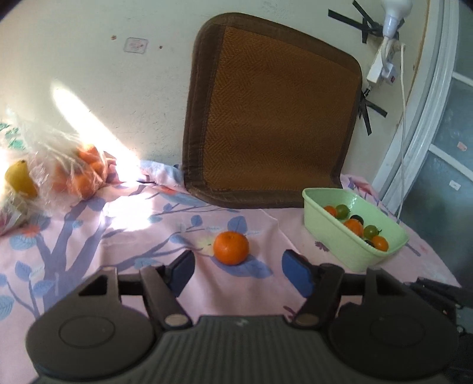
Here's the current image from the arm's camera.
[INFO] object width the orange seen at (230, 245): 3.7 centimetres.
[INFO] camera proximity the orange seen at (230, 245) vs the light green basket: The orange.
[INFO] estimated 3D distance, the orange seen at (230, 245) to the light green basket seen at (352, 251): 16.4 centimetres.
